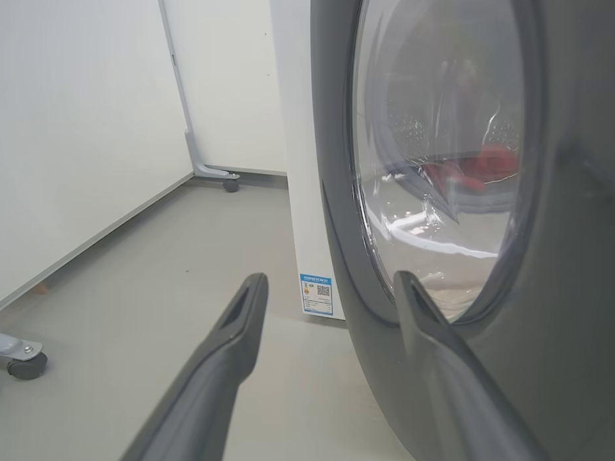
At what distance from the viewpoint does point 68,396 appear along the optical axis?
1.813 feet

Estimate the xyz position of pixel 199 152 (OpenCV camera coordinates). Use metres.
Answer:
(-0.382, -0.275, 1.161)

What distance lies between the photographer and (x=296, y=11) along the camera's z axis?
367 millimetres

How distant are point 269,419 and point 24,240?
68.3 cm

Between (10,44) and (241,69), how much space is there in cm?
51.9

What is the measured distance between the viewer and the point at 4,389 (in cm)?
57.7

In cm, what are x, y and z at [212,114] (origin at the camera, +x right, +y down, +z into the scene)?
(-30.8, -37.4, 105.7)

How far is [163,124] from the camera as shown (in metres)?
1.02

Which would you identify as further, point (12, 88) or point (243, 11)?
point (243, 11)

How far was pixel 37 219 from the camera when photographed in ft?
2.48

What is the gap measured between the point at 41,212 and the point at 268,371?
0.65 meters

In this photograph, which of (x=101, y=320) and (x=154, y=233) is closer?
(x=101, y=320)

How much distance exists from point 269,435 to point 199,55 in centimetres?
99.1

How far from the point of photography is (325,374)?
552 millimetres

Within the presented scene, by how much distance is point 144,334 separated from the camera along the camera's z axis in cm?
65.6

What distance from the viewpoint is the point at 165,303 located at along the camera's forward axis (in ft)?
2.39

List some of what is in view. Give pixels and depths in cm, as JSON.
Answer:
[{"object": "white wall", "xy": [33, 124], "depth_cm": 70.3}]

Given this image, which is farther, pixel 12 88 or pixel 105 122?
pixel 105 122
